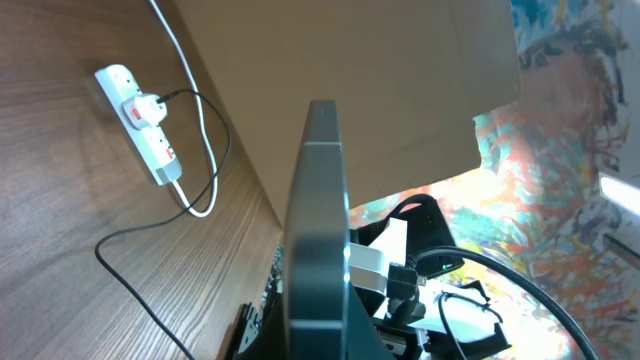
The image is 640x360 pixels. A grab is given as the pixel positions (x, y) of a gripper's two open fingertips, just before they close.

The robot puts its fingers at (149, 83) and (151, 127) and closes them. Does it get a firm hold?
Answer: No

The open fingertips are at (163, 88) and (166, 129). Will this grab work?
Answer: Yes

